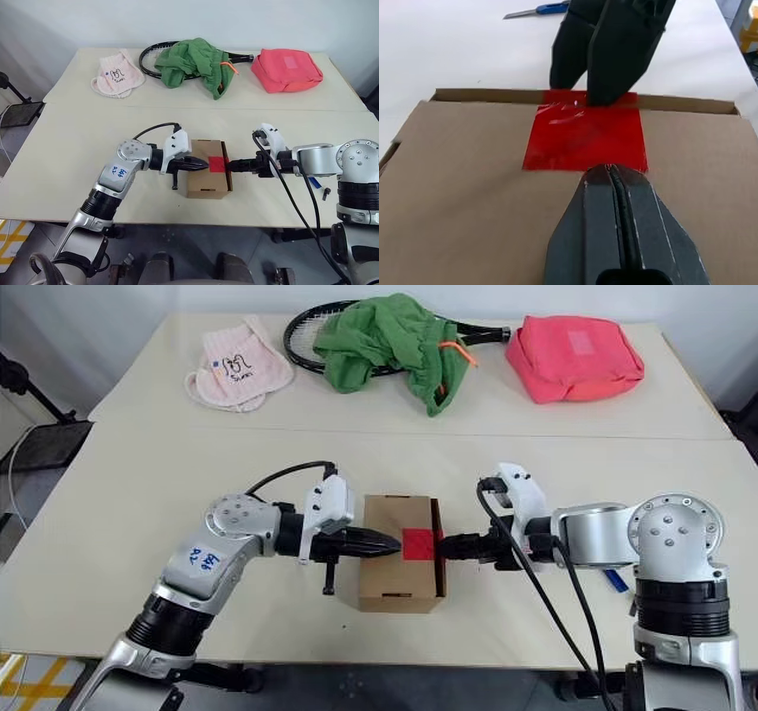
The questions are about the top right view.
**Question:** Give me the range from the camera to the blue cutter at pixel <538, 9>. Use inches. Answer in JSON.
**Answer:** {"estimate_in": 13.8}

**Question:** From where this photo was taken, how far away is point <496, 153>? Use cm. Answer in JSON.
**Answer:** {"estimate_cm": 12.0}

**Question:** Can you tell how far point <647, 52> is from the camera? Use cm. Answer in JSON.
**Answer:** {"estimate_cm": 12.3}

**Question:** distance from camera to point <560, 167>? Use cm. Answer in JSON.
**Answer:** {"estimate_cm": 11.4}

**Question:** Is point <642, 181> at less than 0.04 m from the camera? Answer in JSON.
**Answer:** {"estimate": false}

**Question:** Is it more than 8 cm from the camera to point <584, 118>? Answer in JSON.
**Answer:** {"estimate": true}

